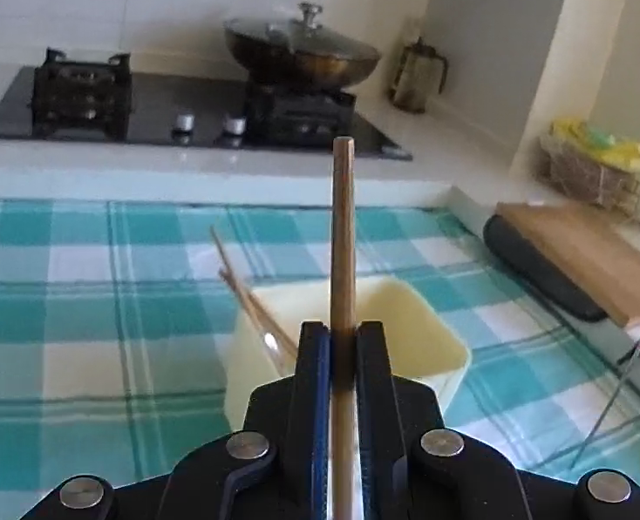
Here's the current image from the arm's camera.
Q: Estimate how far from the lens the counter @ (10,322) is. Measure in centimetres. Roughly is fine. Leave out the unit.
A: 48
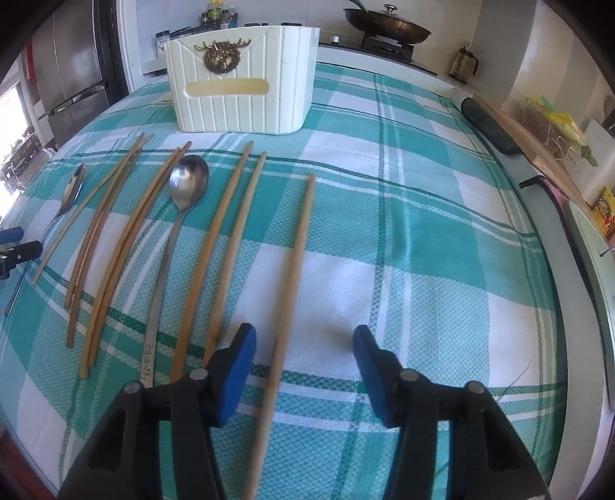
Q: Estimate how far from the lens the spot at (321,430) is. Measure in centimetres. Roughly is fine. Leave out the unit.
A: 10
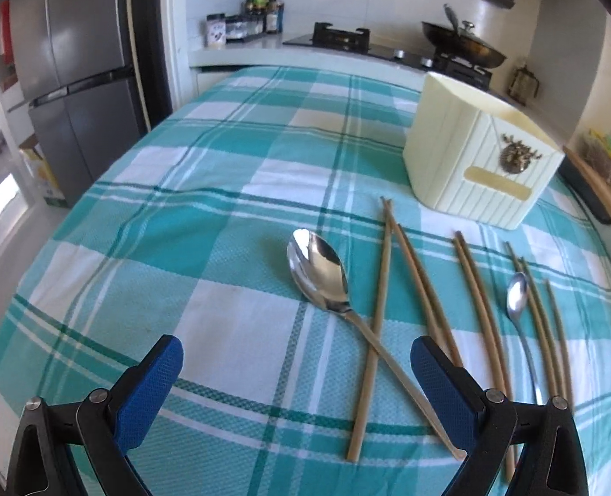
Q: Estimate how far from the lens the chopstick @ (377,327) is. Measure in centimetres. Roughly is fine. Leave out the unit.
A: 18
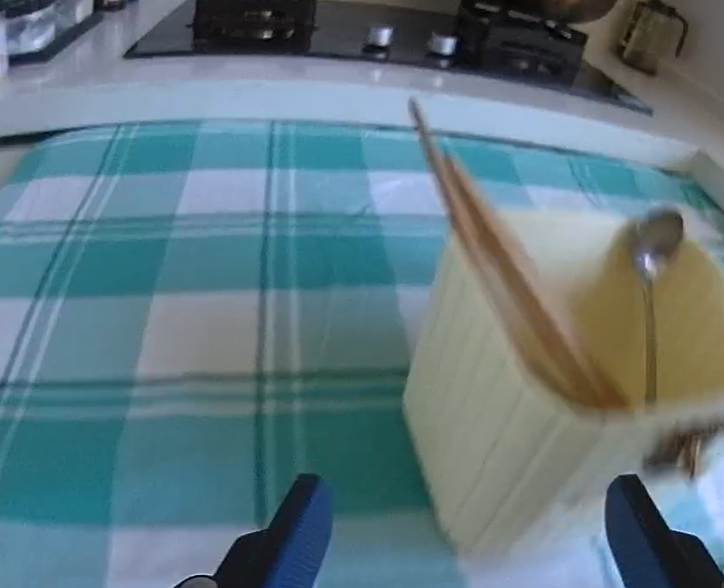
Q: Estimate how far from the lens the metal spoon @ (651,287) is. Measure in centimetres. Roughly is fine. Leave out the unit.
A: 28
